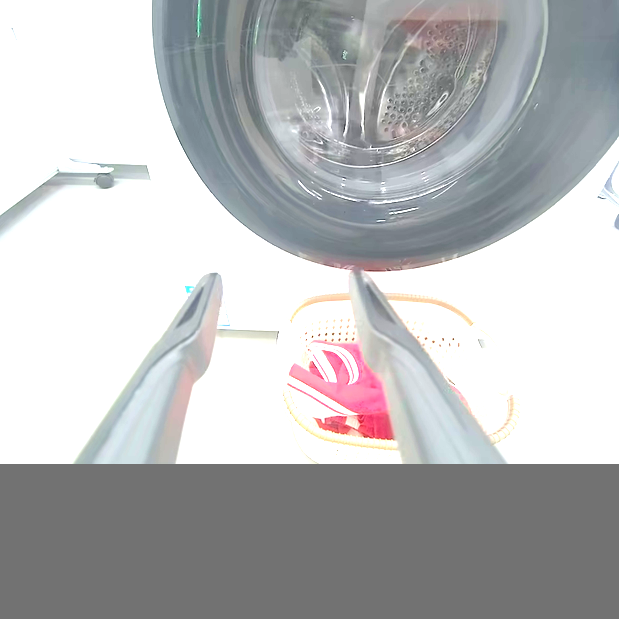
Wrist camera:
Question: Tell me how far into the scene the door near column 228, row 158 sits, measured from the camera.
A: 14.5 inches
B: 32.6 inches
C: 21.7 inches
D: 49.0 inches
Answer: A

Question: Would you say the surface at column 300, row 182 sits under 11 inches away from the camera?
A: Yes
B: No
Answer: B

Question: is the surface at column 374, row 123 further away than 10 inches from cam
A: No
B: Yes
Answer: B

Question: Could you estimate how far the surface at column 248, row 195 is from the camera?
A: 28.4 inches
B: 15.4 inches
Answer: B

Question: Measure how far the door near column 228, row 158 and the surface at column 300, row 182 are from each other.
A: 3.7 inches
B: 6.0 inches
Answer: A

